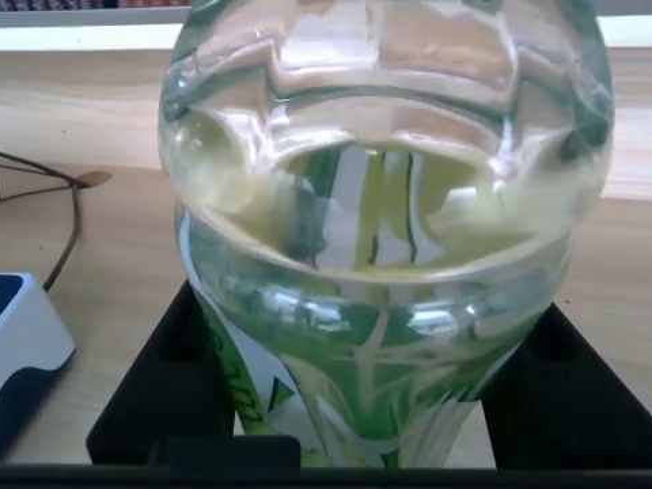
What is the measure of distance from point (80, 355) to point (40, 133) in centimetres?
38.4

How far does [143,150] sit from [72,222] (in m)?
0.122

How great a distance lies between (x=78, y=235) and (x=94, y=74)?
187mm

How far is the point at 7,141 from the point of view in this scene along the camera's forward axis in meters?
0.571

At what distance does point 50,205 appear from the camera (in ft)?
1.601

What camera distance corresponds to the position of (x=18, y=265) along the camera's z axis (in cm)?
39.2

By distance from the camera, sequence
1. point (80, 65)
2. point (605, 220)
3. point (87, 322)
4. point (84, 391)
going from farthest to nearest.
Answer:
point (80, 65) > point (605, 220) > point (87, 322) > point (84, 391)

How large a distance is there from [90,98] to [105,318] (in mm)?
304

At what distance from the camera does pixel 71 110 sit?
51.7cm

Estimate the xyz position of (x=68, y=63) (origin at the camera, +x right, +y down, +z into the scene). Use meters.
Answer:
(-0.282, -0.199, 0.481)

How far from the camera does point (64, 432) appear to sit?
242 mm

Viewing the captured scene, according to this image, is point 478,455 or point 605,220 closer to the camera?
point 478,455

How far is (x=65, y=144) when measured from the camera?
54.5cm

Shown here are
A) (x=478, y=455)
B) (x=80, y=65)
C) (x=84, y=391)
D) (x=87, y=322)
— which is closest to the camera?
(x=478, y=455)

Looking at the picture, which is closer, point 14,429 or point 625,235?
point 14,429

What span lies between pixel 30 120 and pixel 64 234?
0.674ft

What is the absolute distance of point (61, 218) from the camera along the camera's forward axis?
1.524ft

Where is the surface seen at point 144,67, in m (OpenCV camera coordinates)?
(-0.191, -0.187, 0.464)

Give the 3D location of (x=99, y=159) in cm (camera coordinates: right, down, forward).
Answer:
(-27.9, -10.5, 54.4)

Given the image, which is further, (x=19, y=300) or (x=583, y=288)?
(x=583, y=288)

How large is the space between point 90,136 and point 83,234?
162 mm

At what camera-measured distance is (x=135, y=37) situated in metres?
0.324

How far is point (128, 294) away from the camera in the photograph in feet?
1.136
